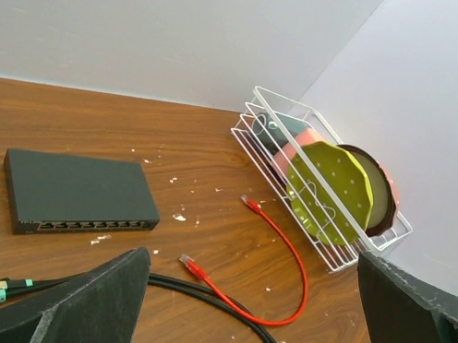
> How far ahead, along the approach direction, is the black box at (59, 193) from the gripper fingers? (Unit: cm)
Close to 19.4 cm.
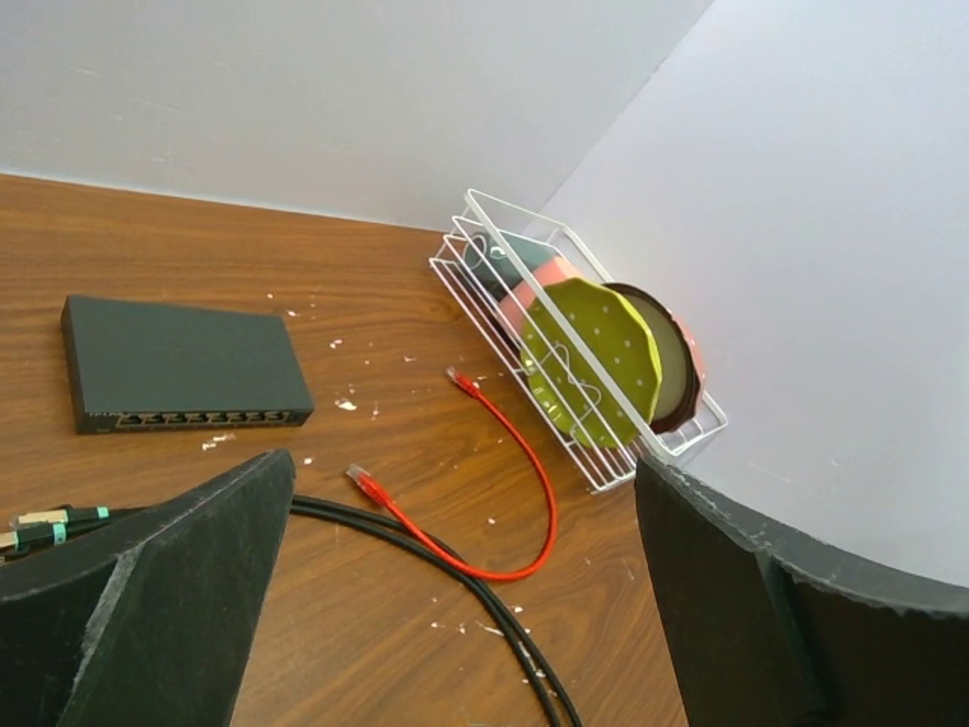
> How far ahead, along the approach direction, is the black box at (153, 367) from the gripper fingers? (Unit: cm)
Close to 19.4 cm.
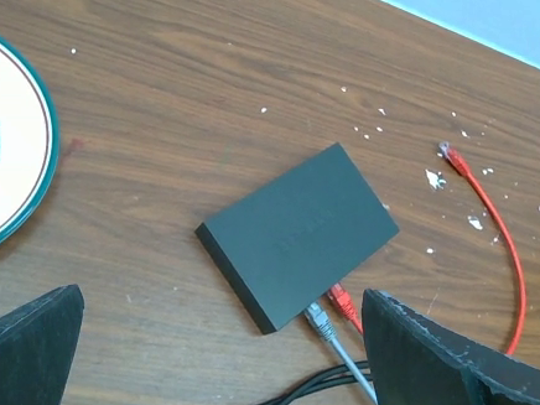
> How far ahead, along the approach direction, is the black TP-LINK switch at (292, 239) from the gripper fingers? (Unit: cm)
Close to 16.8 cm.
